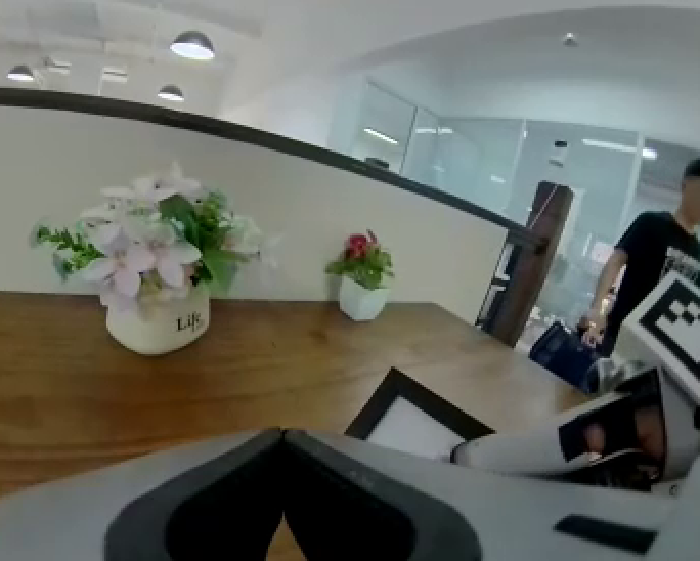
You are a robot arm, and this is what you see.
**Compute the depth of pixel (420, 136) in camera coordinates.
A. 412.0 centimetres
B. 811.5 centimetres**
A

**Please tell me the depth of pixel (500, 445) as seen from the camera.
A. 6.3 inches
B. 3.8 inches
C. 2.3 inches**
A

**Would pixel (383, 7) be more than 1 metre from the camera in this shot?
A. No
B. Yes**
B

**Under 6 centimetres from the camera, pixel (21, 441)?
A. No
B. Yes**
A

